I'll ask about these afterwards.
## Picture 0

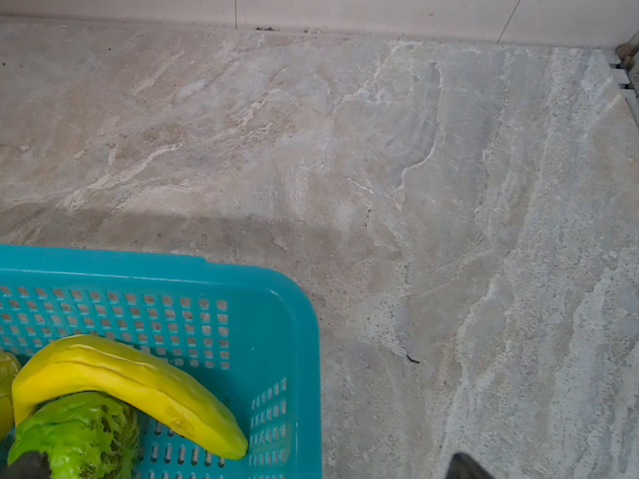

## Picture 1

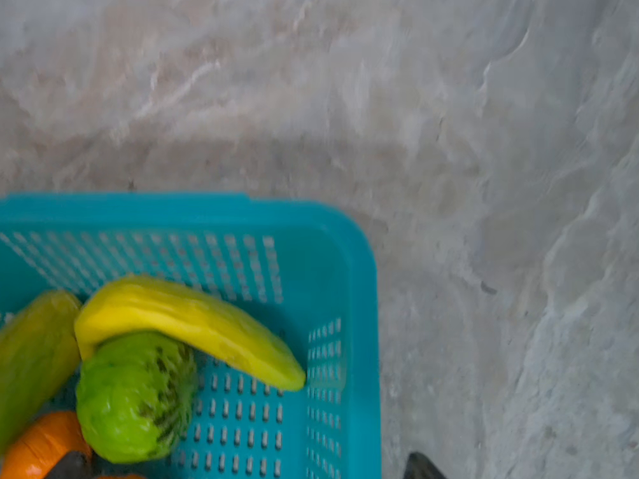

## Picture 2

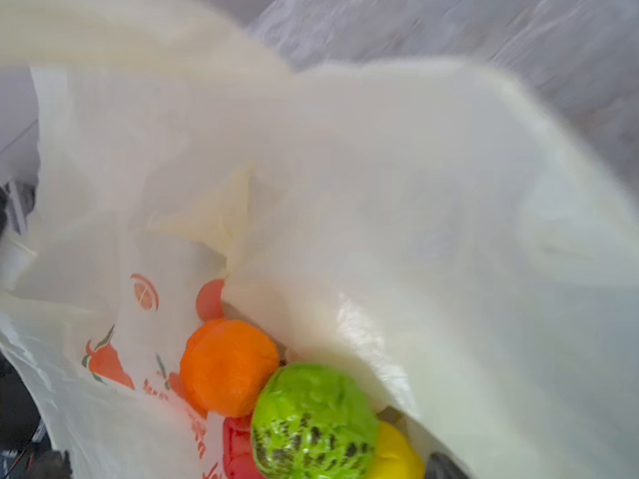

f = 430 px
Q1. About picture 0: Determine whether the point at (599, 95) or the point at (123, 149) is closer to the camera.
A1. The point at (123, 149)

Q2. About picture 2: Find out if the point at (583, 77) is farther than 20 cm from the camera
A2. Yes

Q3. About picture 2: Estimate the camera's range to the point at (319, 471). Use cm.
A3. 21.4 cm

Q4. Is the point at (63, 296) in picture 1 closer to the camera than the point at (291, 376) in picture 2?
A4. No

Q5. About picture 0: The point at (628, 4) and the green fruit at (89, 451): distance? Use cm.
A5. 62.4 cm

